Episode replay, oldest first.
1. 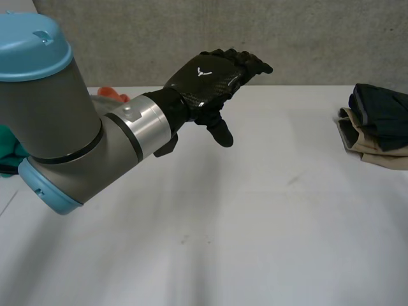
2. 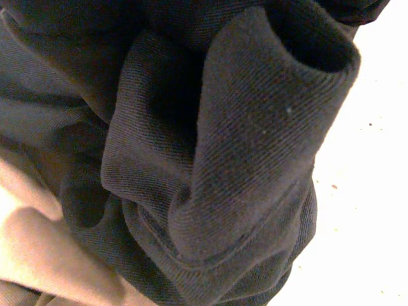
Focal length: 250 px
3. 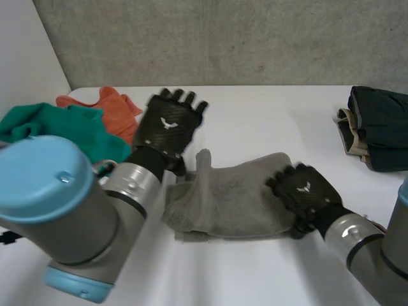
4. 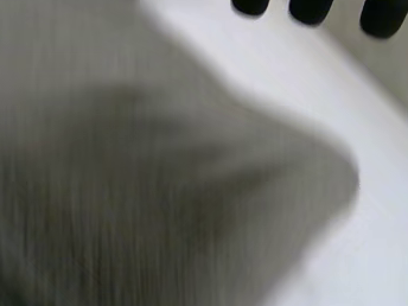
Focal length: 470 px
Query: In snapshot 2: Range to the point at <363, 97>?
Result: About 50.4cm.
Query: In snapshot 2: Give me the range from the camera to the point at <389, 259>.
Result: About 44.6cm.
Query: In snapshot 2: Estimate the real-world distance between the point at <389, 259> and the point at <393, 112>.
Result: About 27.7cm.
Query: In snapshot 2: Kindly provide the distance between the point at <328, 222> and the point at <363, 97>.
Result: About 26.2cm.
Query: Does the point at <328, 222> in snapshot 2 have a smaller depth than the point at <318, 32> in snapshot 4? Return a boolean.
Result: True
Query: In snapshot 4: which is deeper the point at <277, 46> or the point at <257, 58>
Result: The point at <277, 46>.
